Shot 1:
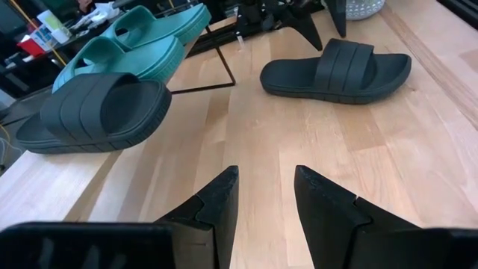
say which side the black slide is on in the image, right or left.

Left

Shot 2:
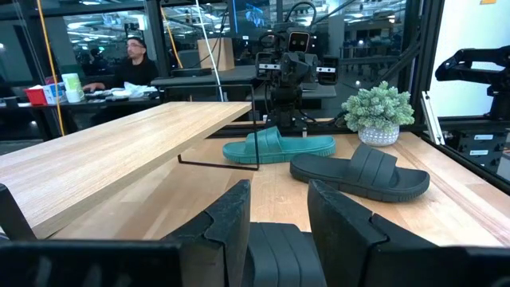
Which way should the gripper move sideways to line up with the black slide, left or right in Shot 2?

Right

